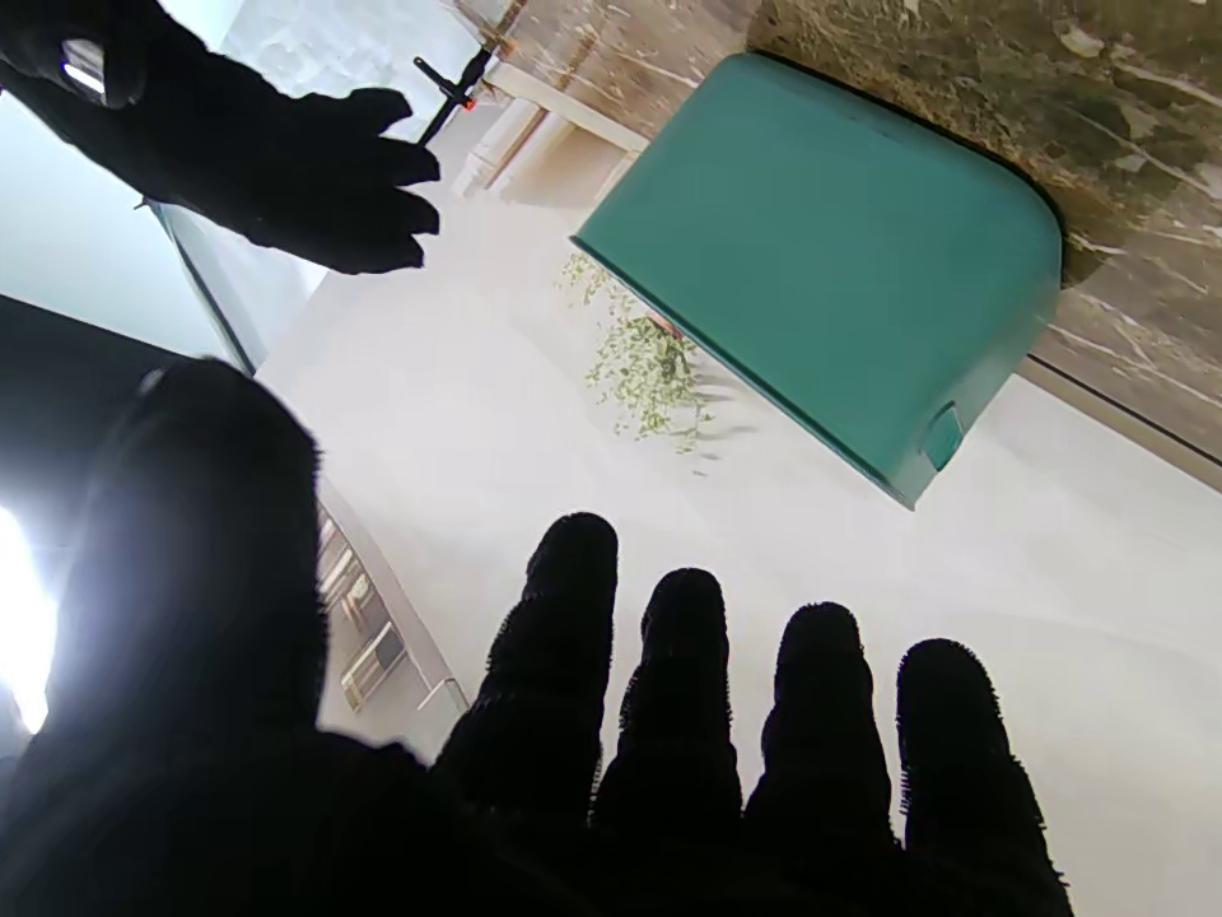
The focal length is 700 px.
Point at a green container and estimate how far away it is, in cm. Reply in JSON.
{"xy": [824, 237], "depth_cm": 33.7}
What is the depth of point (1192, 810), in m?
0.465
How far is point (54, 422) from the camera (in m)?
2.657
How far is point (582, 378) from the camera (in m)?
0.836
